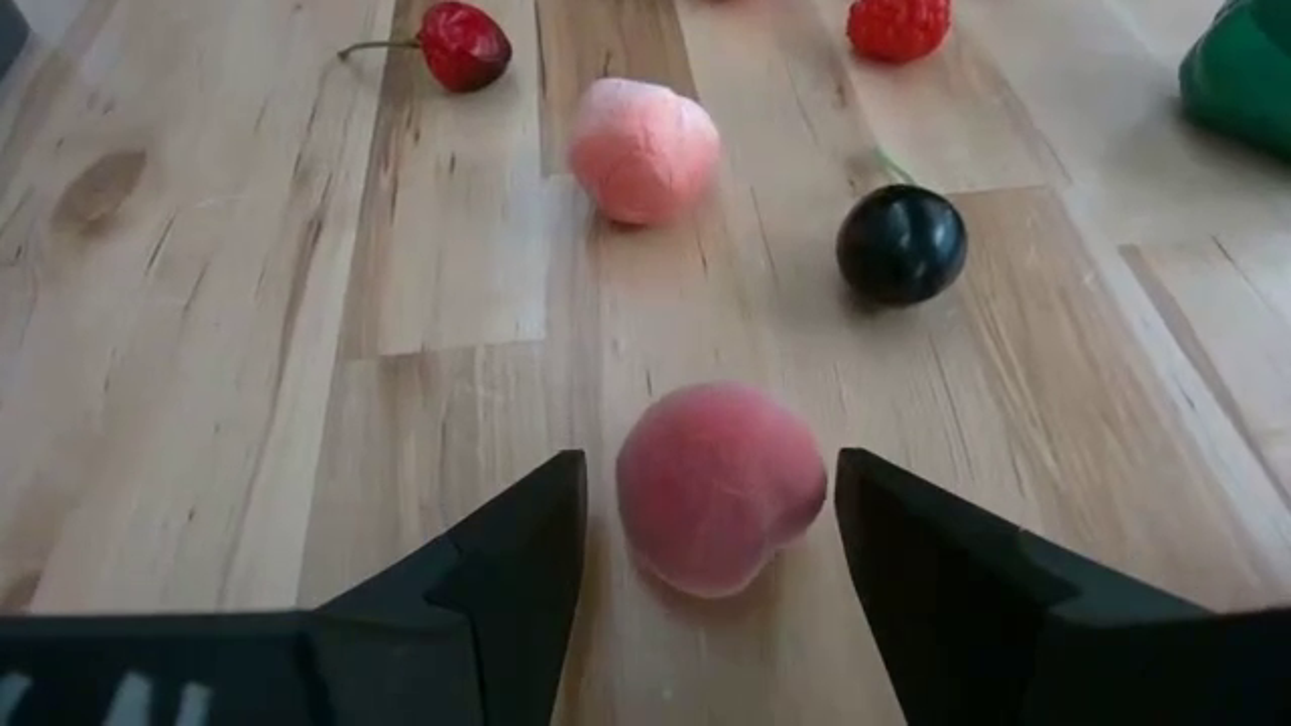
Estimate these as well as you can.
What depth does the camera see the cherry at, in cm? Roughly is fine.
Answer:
Roughly 17 cm.
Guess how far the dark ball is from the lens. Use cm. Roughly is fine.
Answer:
Roughly 13 cm.
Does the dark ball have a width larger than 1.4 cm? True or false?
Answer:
True.
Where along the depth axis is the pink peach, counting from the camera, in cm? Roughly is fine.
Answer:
Roughly 10 cm.
